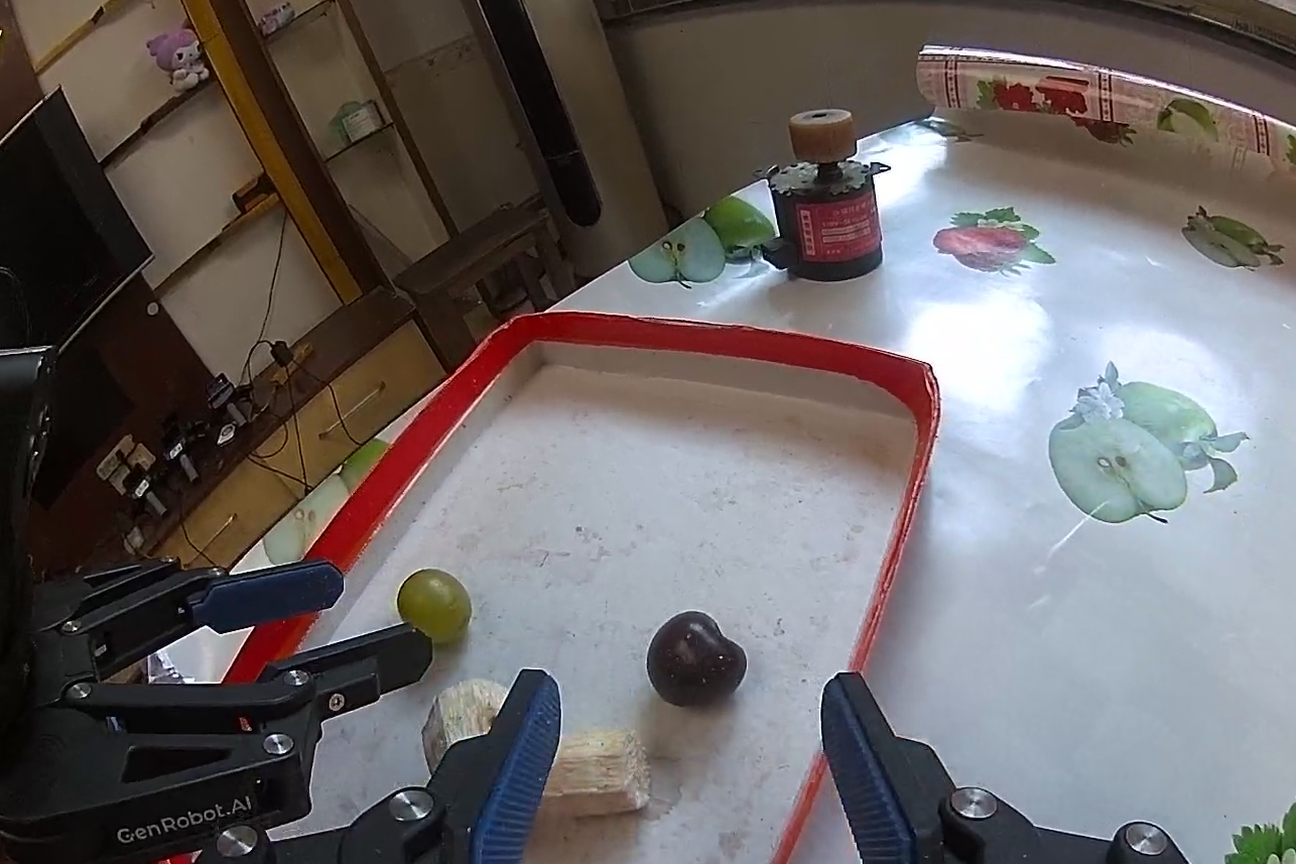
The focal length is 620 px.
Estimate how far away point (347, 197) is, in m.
1.499
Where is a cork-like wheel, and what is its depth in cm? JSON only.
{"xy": [823, 135], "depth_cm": 25.7}
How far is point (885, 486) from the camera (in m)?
0.216
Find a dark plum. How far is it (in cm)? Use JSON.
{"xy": [696, 660], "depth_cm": 16.8}
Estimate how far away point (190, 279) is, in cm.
132.5
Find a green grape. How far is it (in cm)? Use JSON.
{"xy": [434, 605], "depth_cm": 20.1}
